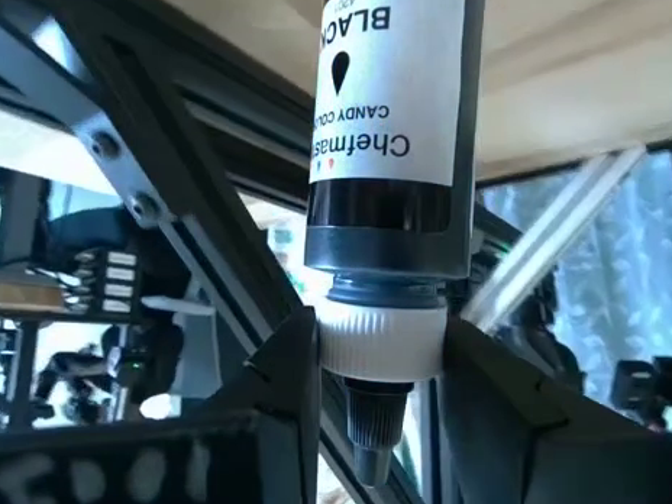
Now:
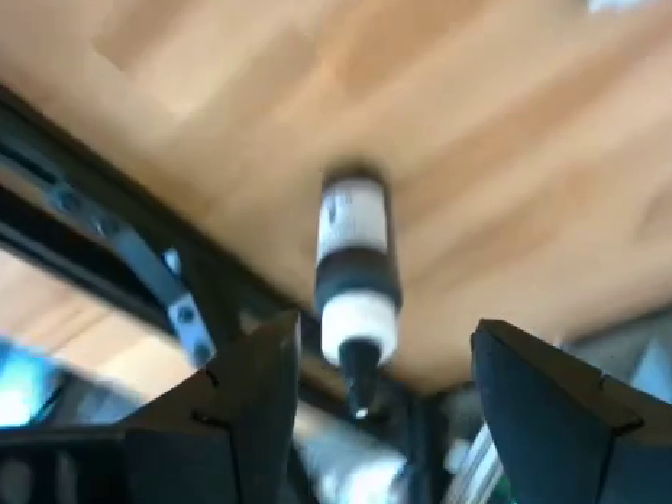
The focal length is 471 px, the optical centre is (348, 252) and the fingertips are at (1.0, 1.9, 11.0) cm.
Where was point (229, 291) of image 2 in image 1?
[165, 80]
